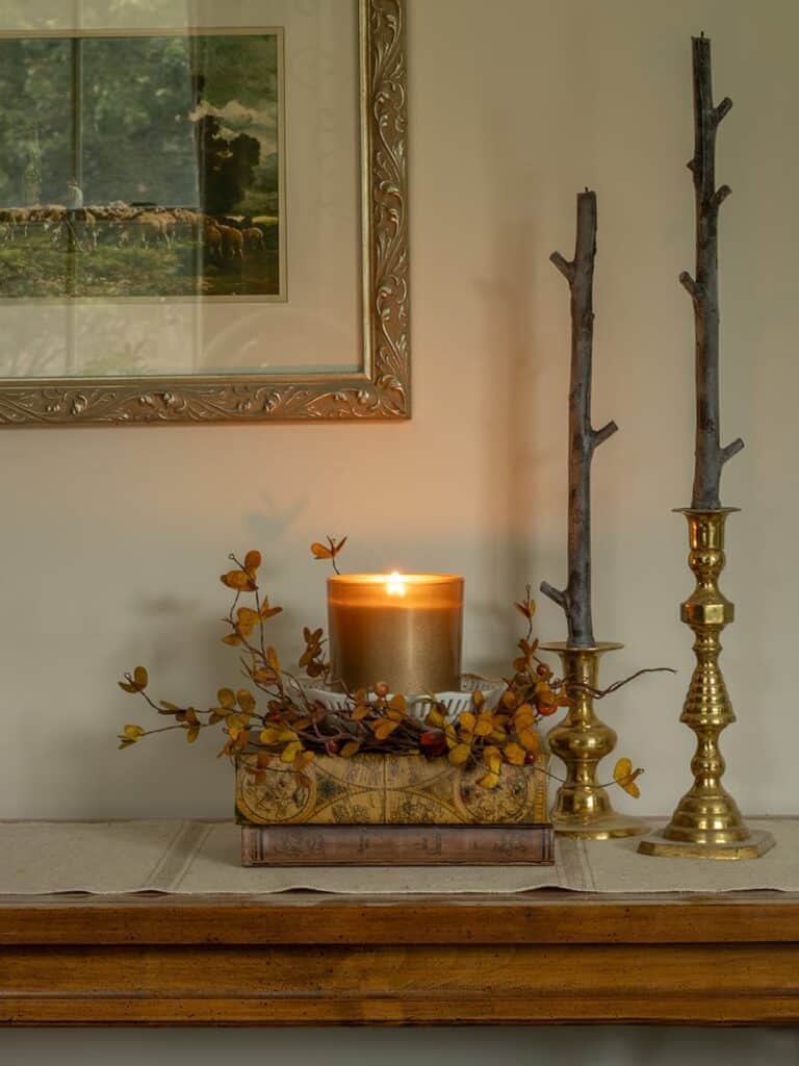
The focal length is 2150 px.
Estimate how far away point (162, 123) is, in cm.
167.1
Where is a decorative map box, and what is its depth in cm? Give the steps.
Position in the image: (389, 792)
Edge pixels: (235, 792), (544, 794)
Apparent span = sqrt((544 - 235)^2 + (794 - 792)^2) = 309 px
True span ≈ 20.8 cm
Distance = focal length * true span / apparent span = 2150 * 20.8 / 309 = 144.7 cm
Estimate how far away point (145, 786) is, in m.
1.686
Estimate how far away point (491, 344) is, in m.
1.684
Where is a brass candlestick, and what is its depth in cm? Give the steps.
Position in the image: (709, 715)
Edge pixels: (705, 511), (709, 856)
Apparent span = sqrt((709 - 705)^2 + (856 - 511)^2) = 345 px
True span ≈ 24.5 cm
Distance = focal length * true span / apparent span = 2150 * 24.5 / 345 = 152.7 cm
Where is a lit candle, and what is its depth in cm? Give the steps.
Position in the image: (396, 630)
Edge pixels: (328, 618), (460, 641)
Apparent span = sqrt((460 - 328)^2 + (641 - 618)^2) = 134 px
True span ≈ 9.4 cm
Distance = focal length * true span / apparent span = 2150 * 9.4 / 134 = 150.8 cm
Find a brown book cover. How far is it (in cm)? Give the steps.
Position in the image: (397, 845)
Edge pixels: (241, 845), (550, 845)
Apparent span = 550 - 241 = 309 px
True span ≈ 20.9 cm
Distance = focal length * true span / apparent span = 2150 * 20.9 / 309 = 145.4 cm
